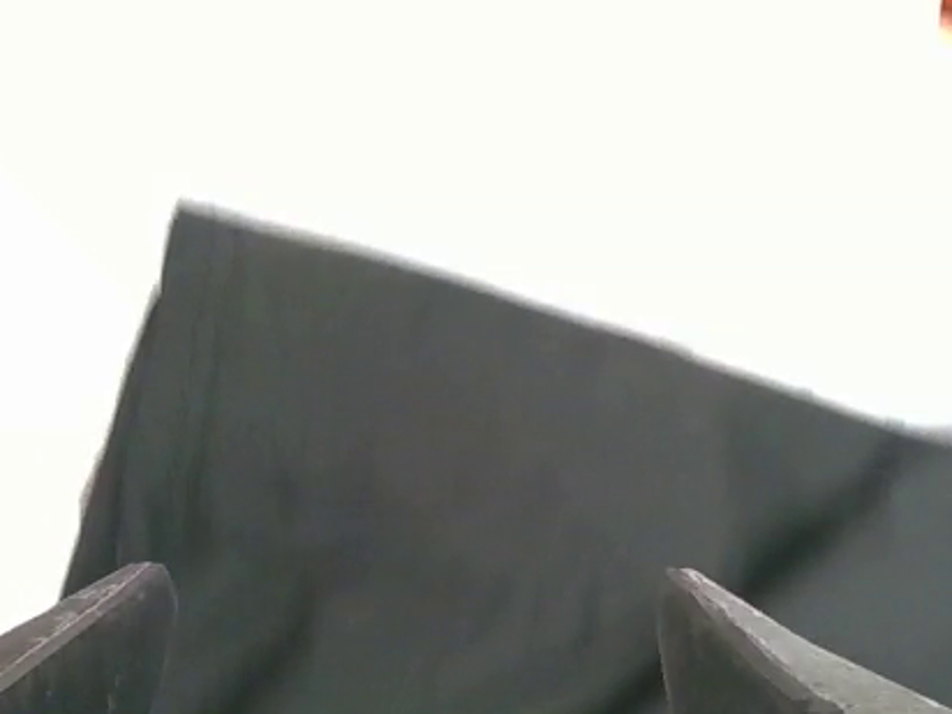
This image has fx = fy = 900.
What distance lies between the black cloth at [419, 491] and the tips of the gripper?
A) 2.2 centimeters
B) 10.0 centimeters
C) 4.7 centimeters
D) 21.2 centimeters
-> B)
